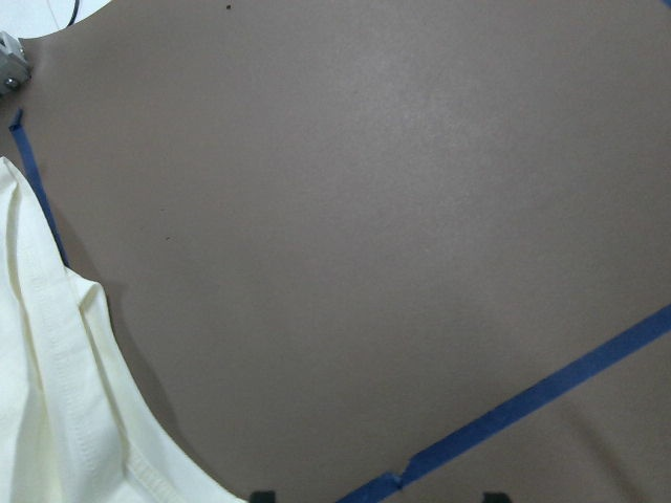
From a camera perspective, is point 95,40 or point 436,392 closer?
point 436,392

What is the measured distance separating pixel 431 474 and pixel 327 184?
16.6 centimetres

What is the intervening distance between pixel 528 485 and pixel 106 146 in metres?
0.335

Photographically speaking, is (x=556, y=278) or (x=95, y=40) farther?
(x=95, y=40)

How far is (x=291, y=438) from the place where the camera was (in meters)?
0.255

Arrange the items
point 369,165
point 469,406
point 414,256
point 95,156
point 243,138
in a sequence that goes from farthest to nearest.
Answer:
point 95,156
point 243,138
point 369,165
point 414,256
point 469,406

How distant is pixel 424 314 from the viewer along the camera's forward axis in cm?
25.6

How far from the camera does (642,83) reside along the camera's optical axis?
261mm

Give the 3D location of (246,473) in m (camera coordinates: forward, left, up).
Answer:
(0.255, 0.047, -0.118)

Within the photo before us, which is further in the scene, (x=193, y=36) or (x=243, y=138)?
(x=193, y=36)

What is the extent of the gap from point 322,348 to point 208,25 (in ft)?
0.819

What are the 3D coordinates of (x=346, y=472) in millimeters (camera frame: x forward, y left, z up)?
(243, -5, -112)

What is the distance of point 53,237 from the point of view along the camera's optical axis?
0.335 metres

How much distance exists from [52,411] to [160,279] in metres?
0.102

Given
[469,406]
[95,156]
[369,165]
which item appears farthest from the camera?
[95,156]

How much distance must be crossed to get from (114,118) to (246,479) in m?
0.261

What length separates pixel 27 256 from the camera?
1.057 feet

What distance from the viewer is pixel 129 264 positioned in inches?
12.29

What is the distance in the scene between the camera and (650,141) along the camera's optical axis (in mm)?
251

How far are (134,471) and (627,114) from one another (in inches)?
13.00

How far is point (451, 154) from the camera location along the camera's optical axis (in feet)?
0.909

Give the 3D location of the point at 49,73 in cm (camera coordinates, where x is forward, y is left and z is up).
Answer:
(38.0, 22.5, 13.9)

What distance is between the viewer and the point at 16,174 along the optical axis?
352 mm
